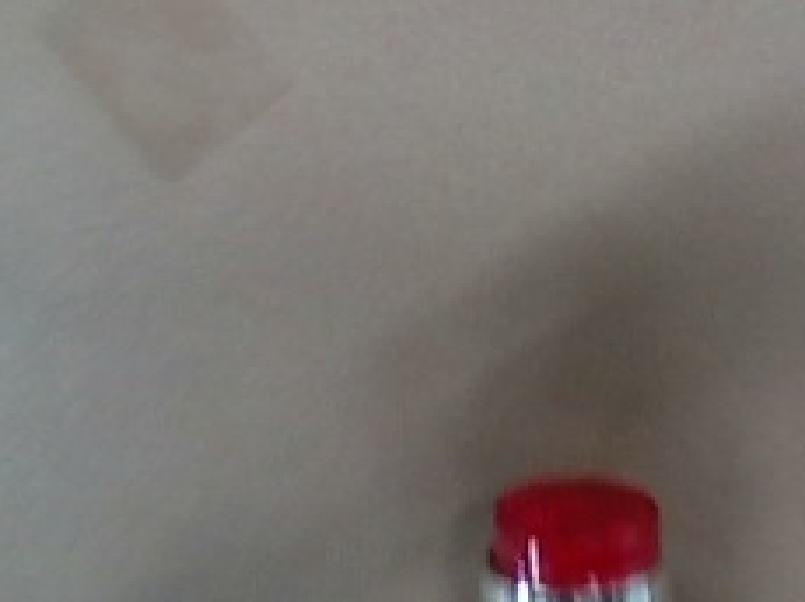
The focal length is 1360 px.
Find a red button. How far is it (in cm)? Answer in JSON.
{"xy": [568, 533], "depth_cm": 18.1}
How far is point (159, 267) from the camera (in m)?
0.195
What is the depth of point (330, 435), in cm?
19.9
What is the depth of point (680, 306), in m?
0.193
